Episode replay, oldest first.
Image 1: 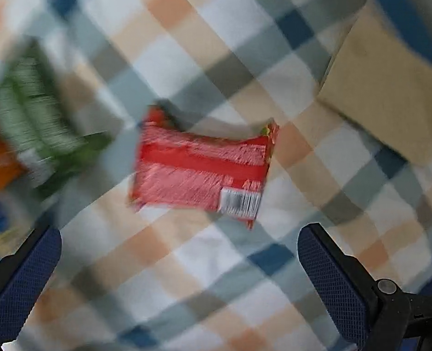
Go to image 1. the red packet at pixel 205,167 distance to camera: 200 millimeters.
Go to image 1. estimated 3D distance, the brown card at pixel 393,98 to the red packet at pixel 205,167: 169 millimeters.
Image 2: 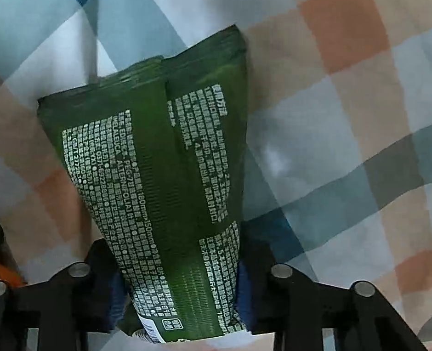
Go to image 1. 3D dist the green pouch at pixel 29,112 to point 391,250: 332 millimeters.
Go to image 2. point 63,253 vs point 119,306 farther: Point 63,253.
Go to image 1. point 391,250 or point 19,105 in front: Point 19,105.
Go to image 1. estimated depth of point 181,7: 196 millimeters.
